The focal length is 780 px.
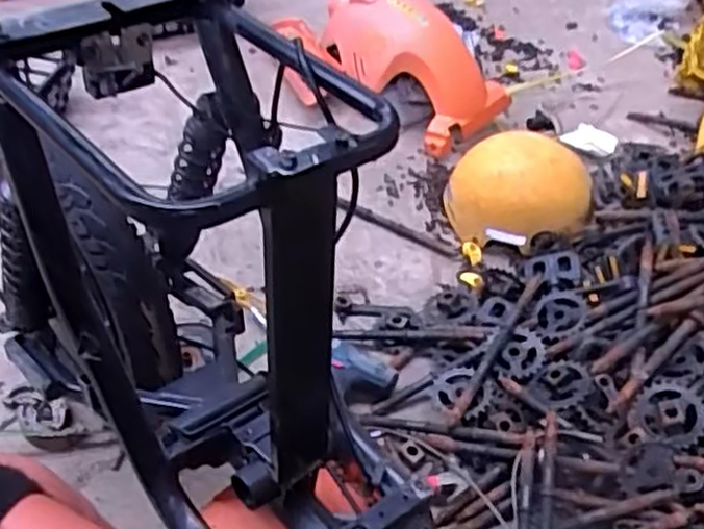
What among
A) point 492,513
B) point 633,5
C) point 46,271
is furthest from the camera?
point 633,5

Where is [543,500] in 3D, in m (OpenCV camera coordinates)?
(0.236, 0.292, 0.960)

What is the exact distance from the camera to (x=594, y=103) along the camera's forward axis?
171.0 cm

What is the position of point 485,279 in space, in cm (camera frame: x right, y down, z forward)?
(20.7, 2.5, 123.0)

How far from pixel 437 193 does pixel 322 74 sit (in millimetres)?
851

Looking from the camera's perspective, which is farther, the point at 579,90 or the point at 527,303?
the point at 579,90

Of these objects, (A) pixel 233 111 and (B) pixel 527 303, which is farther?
(B) pixel 527 303

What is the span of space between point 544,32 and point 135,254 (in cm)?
150.6

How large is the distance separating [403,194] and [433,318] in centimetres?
33.4

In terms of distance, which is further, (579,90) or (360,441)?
(579,90)

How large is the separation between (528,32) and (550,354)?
3.832ft

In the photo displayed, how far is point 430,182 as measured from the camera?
1464 mm

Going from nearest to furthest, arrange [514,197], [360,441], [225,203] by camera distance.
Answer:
[225,203] → [360,441] → [514,197]

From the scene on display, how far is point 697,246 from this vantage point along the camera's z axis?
1.158m

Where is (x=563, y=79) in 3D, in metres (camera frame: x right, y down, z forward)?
(0.460, -0.399, 1.777)

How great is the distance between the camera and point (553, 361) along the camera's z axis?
3.568 ft

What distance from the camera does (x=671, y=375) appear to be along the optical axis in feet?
3.321

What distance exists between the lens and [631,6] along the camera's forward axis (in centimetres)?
204.3

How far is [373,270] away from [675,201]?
501 millimetres

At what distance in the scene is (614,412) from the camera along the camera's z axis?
100.9 cm

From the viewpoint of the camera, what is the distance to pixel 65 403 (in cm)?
103.2

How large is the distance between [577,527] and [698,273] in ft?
1.289

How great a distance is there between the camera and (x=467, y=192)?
1331 millimetres
